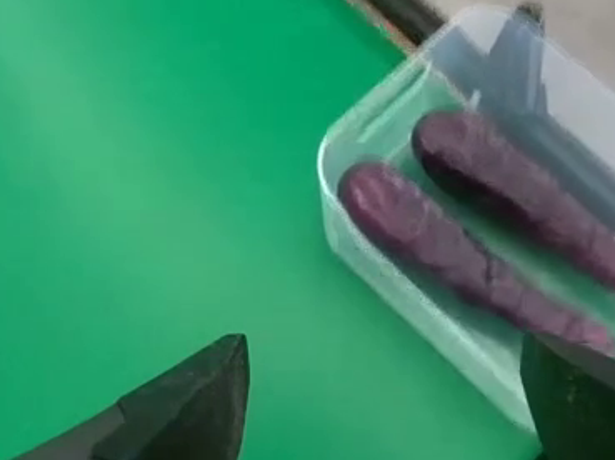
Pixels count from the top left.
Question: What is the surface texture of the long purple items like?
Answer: Bumpy and uneven

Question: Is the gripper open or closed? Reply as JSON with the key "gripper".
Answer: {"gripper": "open"}

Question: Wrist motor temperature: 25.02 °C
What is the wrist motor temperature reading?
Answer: 25.02 °C

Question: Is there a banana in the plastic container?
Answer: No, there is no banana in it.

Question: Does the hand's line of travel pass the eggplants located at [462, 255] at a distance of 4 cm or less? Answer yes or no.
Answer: no

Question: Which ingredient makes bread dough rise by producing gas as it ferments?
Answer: Yeast

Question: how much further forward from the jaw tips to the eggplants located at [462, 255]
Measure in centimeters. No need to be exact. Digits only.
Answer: 17

